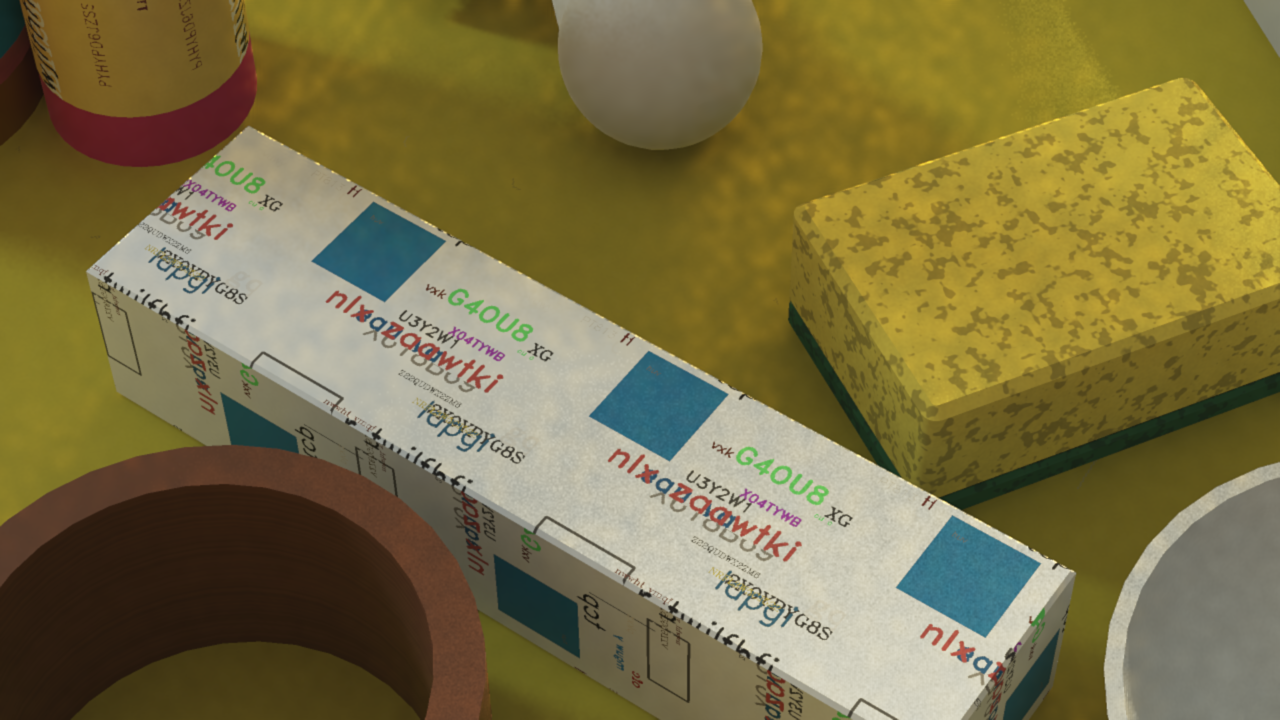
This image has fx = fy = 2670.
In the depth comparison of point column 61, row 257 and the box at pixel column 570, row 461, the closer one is the box at pixel column 570, row 461.
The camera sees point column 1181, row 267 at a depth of 0.497 metres.
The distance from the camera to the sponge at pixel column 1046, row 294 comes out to 0.493 metres.
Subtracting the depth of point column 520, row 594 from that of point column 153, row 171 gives 0.087 metres.
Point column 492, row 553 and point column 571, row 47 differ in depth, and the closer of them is point column 492, row 553.
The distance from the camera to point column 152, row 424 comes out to 0.519 metres.
